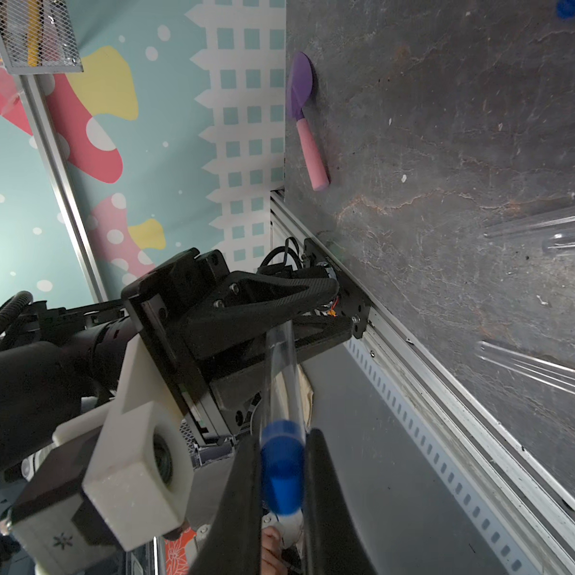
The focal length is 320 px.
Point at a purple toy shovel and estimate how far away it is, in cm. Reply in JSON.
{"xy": [302, 76], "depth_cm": 49.2}
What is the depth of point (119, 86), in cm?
56.6
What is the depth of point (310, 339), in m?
0.19
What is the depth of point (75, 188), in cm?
61.6
